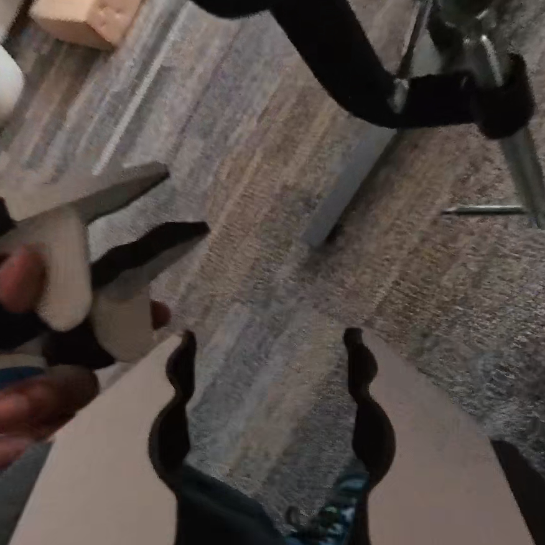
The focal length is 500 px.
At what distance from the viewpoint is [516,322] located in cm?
67.6

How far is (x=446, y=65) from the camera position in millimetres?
967

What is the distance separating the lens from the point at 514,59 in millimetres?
204

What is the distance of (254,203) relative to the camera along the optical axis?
1166mm

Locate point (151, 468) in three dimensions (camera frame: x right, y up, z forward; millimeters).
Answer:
(-21, -35, 82)

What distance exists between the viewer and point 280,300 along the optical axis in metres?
0.979

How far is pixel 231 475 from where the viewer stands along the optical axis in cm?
85.0

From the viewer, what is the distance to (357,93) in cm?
23.6

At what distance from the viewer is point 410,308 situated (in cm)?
79.0

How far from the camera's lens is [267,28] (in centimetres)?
145.0
